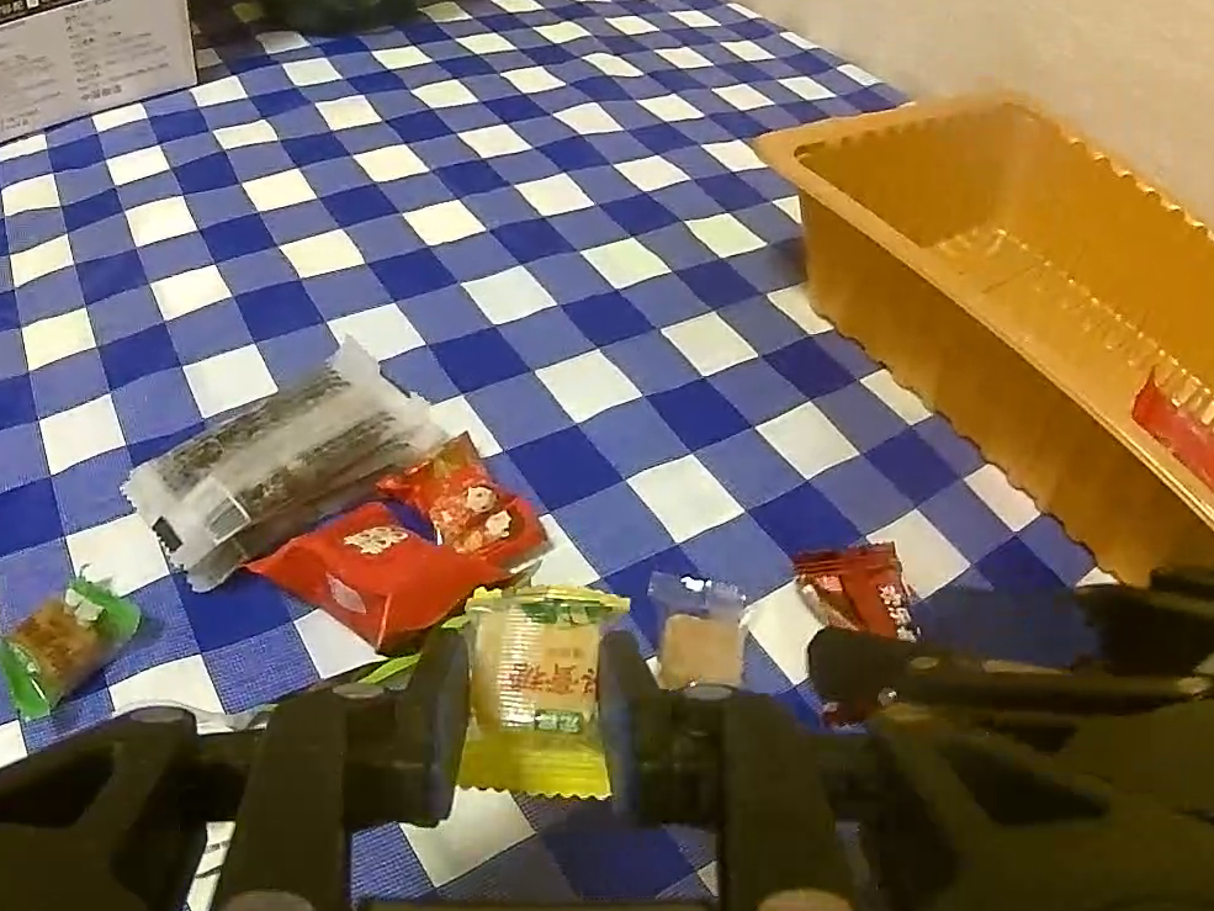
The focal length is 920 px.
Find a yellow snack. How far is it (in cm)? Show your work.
Position in the image: (534, 681)
Opposite edges: (524, 796), (543, 586)
Size in the image = sqrt((543 - 524)^2 + (796 - 586)^2) = 211 px
Real size ≈ 3.5 cm
Depth = focal length * real size / size in the image = 920 * 3.5 / 211 = 15.3 cm
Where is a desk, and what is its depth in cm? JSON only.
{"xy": [439, 167], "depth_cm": 40.9}
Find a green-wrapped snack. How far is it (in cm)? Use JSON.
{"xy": [63, 641], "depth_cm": 21.1}
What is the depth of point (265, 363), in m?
0.307
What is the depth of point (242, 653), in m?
0.229
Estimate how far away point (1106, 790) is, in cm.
7.1
